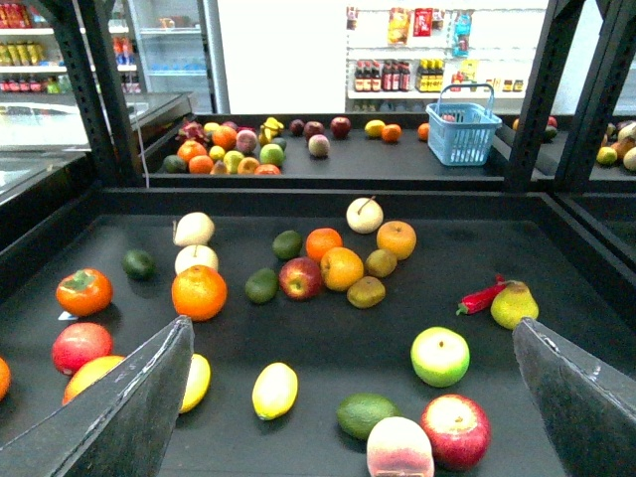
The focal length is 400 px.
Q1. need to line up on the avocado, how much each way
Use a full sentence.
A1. The planar move that aligns the end effector with the avocado is 5.4 cm right and 36.7 cm down.

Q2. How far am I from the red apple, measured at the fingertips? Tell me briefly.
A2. Distance from the fingertips to the red apple: 43.3 cm.

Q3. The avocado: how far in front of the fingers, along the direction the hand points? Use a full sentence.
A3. Looking down the gripper's axis, the fingertips are behind the avocado by 24.8 cm.

